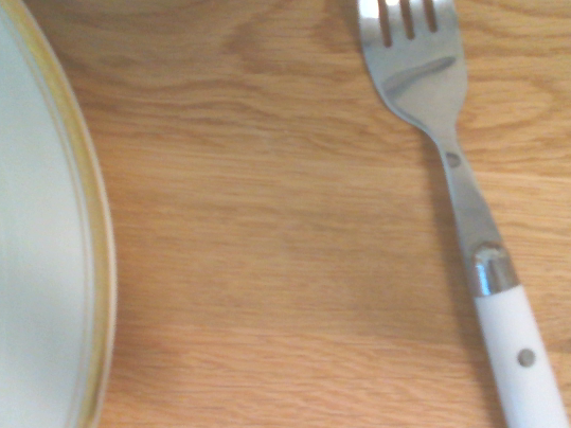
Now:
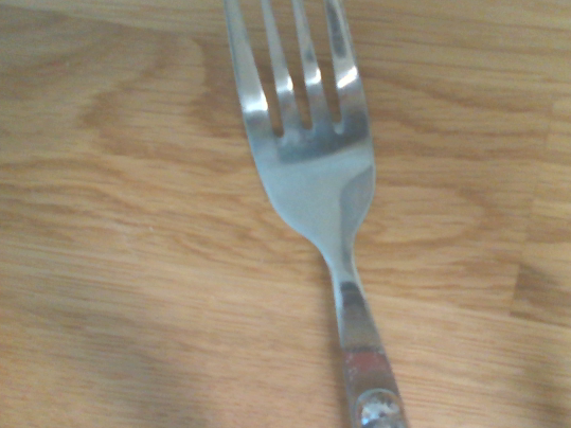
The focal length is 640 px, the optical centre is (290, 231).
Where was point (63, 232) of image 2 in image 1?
[214, 139]
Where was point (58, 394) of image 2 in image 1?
[218, 275]
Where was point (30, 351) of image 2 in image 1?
[192, 240]
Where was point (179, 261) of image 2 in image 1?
[310, 156]
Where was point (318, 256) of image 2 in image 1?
[423, 143]
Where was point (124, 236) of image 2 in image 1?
[264, 139]
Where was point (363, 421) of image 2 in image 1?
[477, 265]
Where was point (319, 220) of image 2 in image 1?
[423, 113]
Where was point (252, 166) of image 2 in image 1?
[366, 74]
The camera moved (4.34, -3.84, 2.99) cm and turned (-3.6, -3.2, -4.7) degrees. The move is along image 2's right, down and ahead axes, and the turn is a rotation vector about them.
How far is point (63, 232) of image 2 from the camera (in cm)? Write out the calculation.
In image 1: (214, 139)
Lens distortion: small
Corrected for the turn = (214, 139) rotated by (3.6, 3.2, 4.7) degrees = (259, 94)
Disparity in x = 259 - 63 = 196 px
Pixels from centre = 259 - 290 = -31 px
Depth = (focal length · move right - pixels from centre · move ahead) / disparity = (640 · 4.34 - (-31) · 2.99) / 196 = (2777.6 - (-92.69)) / 196 = 2870.29 / 196 = 14.6 cm
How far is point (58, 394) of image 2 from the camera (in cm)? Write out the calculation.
In image 1: (218, 275)
Lens distortion: small
Corrected for the turn = (218, 275) rotated by (3.6, 3.2, 4.7) degrees = (252, 230)
Disparity in x = 252 - 58 = 194 px
Pixels from centre = 252 - 290 = -38 px
Depth = (focal length · move right - pixels from centre · move ahead) / disparity = (640 · 4.34 - (-38) · 2.99) / 194 = (2777.6 - (-113.62)) / 194 = 2891.22 / 194 = 14.9 cm
